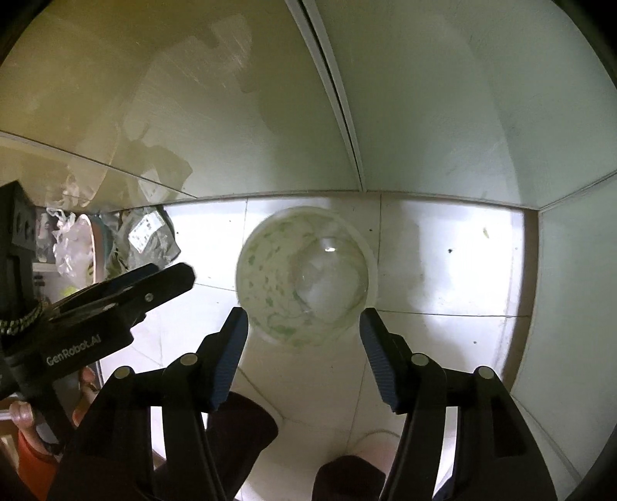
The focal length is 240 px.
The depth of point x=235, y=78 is 9.1cm.
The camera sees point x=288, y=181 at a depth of 26.4cm.
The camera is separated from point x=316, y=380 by 42.2cm.
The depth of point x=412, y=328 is 37.1cm.
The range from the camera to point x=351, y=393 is 39.8cm.
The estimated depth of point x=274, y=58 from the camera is 7.8cm.
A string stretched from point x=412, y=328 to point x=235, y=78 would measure 42.3cm.
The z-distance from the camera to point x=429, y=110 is 9.9cm.
